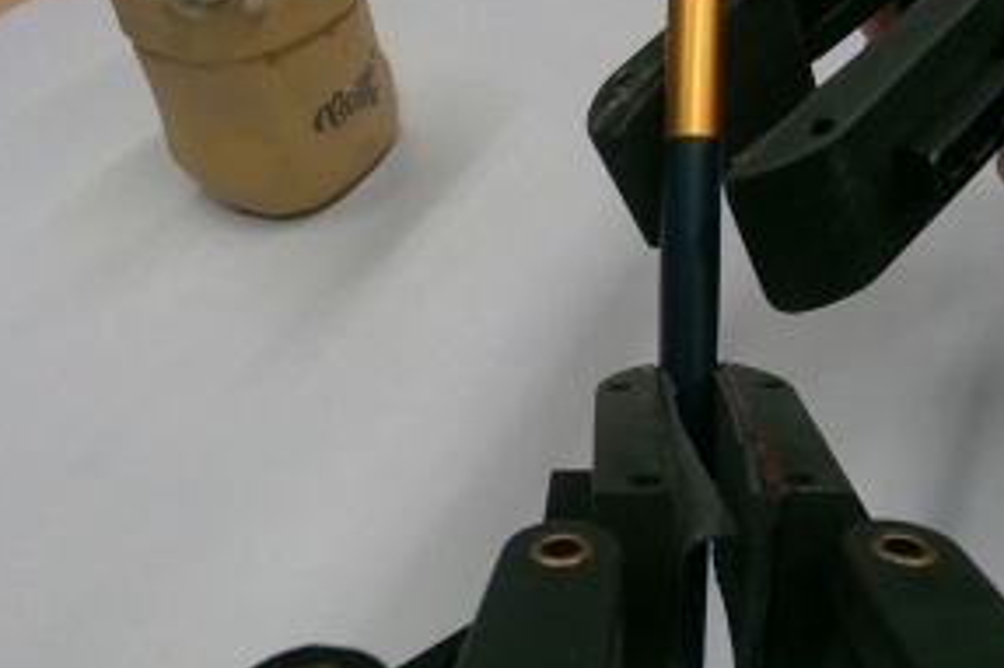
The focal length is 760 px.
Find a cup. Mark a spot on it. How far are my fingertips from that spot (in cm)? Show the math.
Where the fingertips would meet: at (677, 446), depth ≈ 11.4 cm
Cup: at (264, 89), depth ≈ 24.2 cm
Forward = object depth - fingertip depth = 24.2 - 11.4 = 12.8 cm
Right of the fingertips ≈ -12.1 cm
Down from the fingertips ≈ -10.6 cm
Distance = √(forward² + right² + down²) = √(12.8² + (-12.1)² + (-10.6)²) = 20.6 cm
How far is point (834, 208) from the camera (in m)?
0.088
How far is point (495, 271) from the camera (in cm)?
26.5
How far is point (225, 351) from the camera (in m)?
0.244
